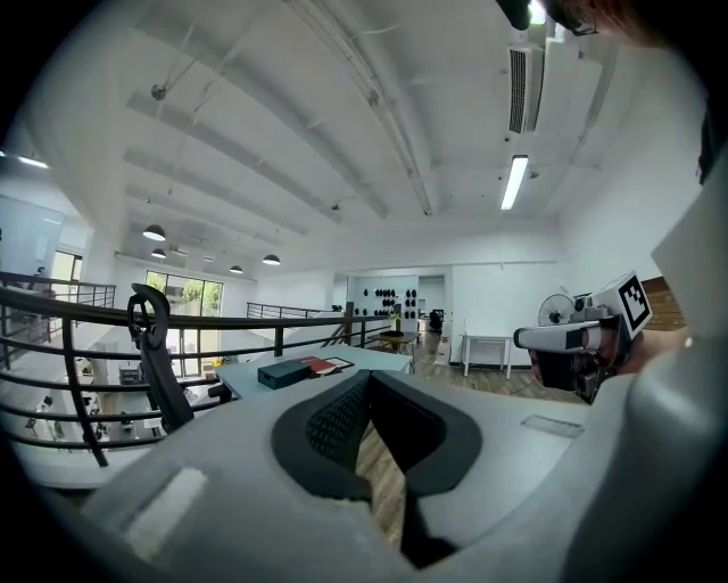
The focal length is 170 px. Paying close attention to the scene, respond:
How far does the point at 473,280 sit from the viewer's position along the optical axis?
330.1cm

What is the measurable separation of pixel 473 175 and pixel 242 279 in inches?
334.55

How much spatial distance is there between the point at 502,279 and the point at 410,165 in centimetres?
286.0

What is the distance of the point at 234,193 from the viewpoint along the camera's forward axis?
132.82 inches

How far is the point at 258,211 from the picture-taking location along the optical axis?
414.0 centimetres

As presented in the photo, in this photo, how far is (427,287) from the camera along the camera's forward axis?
6.216m

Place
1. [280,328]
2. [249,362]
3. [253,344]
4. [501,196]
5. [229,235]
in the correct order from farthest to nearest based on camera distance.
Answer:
[253,344] → [229,235] → [501,196] → [280,328] → [249,362]

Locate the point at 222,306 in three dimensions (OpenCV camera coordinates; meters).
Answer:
(-5.989, 0.814, 5.927)

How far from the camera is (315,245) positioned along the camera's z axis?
572.1cm

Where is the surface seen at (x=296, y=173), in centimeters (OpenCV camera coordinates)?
(-145.9, -238.9, 307.3)

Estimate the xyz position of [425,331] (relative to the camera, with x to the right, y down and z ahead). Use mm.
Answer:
(2198, 1631, 5985)

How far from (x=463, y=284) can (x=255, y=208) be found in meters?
5.602

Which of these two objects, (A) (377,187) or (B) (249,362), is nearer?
(B) (249,362)

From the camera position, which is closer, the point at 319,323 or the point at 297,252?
the point at 319,323

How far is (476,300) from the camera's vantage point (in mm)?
3221

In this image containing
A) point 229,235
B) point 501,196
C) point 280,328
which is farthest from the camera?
point 229,235

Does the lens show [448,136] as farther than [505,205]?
No

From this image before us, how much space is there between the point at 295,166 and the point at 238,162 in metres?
1.118

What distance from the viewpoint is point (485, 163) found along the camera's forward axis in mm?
2132

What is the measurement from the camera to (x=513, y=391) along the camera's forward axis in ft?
6.022

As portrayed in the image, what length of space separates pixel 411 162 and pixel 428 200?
4.129 ft

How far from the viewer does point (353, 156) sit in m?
2.591

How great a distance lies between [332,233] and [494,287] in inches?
188.26
